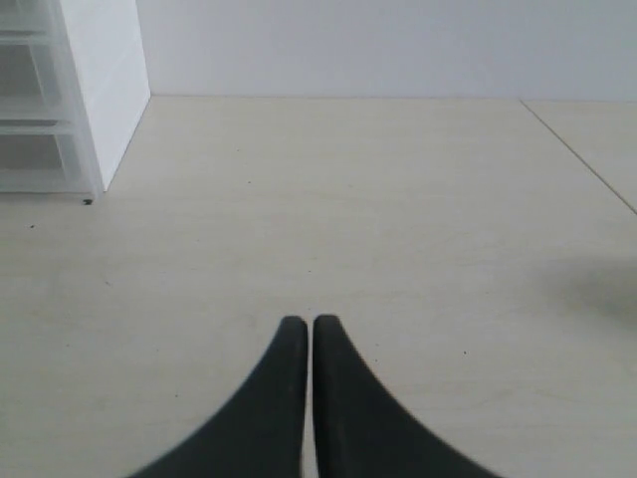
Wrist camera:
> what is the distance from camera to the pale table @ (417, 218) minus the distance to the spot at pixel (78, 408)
around 6.6 inches
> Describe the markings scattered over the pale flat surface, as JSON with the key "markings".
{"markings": "small dark specks"}
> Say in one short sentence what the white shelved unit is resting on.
The white shelved unit is resting on the pale, wood-like surface.
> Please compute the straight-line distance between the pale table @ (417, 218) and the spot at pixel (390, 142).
around 5.8 inches
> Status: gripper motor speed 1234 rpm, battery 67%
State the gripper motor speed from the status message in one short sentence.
The gripper motor speed is 1234 rpm.
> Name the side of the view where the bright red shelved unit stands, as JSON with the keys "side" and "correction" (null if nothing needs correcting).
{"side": "left", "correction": "The shelved unit is white or pale grey, not bright red."}
